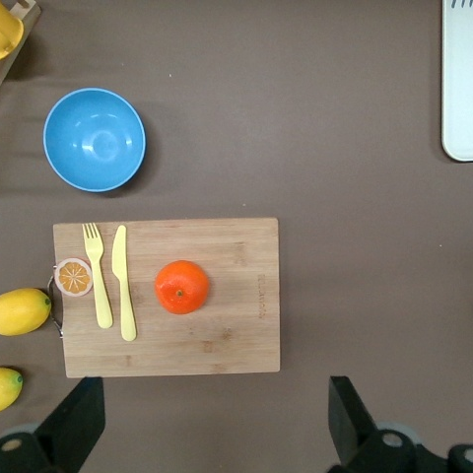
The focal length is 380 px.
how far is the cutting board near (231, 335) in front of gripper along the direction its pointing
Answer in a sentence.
Along the gripper's pointing direction, the cutting board near (231, 335) lies ahead of the fingertips by 406 mm.

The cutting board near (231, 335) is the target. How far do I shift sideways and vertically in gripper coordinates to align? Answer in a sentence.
It's 6 mm left and 117 mm down in the gripper's frame.

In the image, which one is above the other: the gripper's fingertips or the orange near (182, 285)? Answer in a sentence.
The orange near (182, 285) appears above the gripper's fingertips in the image.

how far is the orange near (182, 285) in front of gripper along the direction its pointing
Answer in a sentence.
Along the gripper's pointing direction, the orange near (182, 285) lies ahead of the fingertips by 350 mm.

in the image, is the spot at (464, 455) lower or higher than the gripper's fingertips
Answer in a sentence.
The spot at (464, 455) is lower in the image.

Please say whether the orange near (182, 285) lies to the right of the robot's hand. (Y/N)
N.

